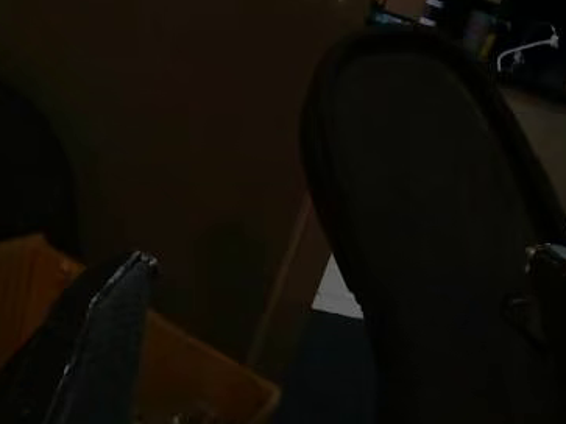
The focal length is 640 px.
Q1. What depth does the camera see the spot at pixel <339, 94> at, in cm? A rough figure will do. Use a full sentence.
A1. Relative to the camera, the spot at pixel <339, 94> sits at a depth of 21 centimeters.

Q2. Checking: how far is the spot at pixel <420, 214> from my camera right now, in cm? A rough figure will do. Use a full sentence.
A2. The spot at pixel <420, 214> has a depth from the camera of 20 centimeters.

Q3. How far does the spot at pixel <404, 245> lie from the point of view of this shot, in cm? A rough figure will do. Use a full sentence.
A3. In this image, the depth of the spot at pixel <404, 245> is roughly 19 centimeters.

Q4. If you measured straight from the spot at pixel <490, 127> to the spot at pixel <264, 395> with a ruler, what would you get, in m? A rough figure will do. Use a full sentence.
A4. Between the spot at pixel <490, 127> and the spot at pixel <264, 395>, the distance is 0.42 meters.

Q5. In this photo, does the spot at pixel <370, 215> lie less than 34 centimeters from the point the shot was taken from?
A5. Yes.

